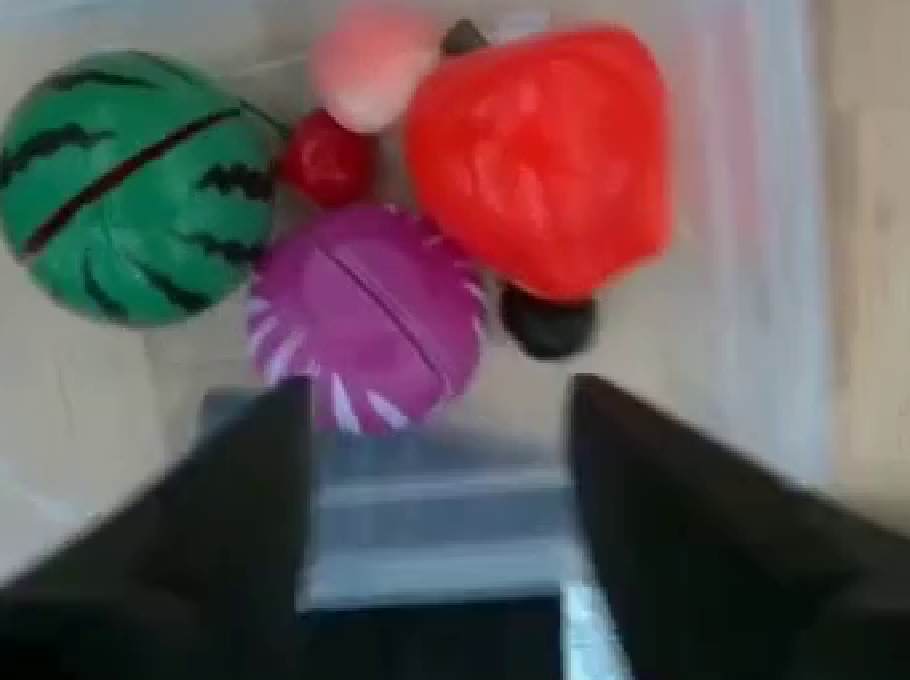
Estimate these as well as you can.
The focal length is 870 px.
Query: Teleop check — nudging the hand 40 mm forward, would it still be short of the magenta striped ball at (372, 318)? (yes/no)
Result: yes
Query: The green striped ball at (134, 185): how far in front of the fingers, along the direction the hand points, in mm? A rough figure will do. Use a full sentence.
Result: The forward offset of the green striped ball at (134, 185) from the gripper's fingertips along the gripper's pointing direction is 64 mm.
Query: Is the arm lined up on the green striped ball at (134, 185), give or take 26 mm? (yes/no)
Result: no
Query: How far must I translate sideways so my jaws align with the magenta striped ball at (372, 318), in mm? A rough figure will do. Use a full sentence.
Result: Taken left-right from the claw, the magenta striped ball at (372, 318) is located 10 mm to the left.
